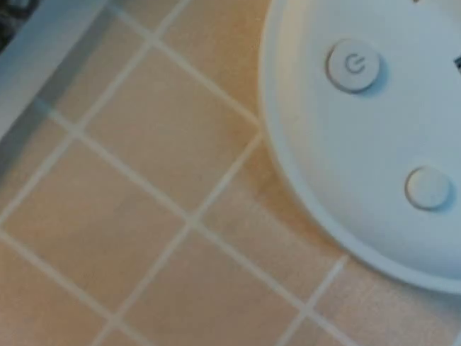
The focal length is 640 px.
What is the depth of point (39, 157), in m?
0.196
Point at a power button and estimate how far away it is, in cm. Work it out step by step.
Pixel: (354, 59)
Edge pixels: (330, 54), (377, 78)
Apparent span = √((377 - 330)² + (78 - 54)²) = 53 px
Real span ≈ 1.5 cm
Distance from the camera = focal length × real span / apparent span = 640 × 1.5 / 53 = 18.1 cm
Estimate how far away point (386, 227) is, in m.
0.177
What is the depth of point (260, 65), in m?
0.181
